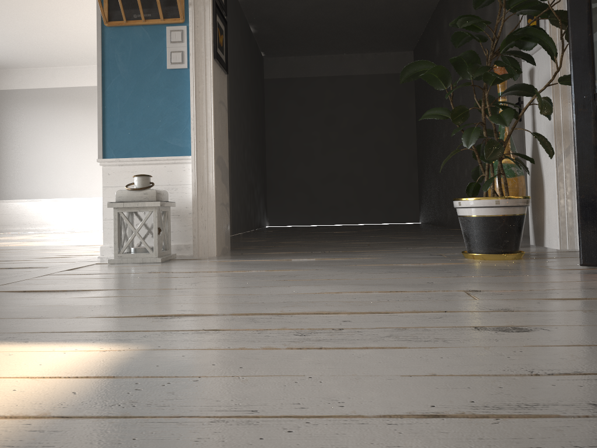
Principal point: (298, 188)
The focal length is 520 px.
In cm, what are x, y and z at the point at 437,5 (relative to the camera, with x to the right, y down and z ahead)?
(188, -247, 696)

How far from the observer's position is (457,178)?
615 cm

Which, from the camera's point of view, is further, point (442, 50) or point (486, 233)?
point (442, 50)

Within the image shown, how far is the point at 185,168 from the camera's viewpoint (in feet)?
10.1

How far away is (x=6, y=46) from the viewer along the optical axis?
27.0 feet

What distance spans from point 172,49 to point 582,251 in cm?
241

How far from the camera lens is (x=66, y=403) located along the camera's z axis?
2.28 ft

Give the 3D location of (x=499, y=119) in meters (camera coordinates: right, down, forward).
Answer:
(0.90, -0.31, 2.30)

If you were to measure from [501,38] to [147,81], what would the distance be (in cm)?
314

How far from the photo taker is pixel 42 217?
931cm

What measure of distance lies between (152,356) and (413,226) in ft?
22.3

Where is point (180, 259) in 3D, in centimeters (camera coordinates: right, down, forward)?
(-66, 40, 288)

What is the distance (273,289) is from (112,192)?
1.78m

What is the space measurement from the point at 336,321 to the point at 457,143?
531cm

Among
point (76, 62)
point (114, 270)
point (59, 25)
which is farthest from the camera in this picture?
point (76, 62)

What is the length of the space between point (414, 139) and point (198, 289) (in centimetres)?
770

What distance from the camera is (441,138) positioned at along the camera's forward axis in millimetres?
6948

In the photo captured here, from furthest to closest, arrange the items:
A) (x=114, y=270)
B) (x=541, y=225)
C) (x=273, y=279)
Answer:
(x=541, y=225) > (x=114, y=270) > (x=273, y=279)

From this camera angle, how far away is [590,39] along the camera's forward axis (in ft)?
6.50

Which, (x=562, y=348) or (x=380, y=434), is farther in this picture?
(x=562, y=348)

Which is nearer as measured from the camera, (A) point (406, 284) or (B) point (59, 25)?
(A) point (406, 284)

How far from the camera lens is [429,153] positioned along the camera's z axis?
25.5ft

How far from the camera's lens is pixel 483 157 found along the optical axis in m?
2.50
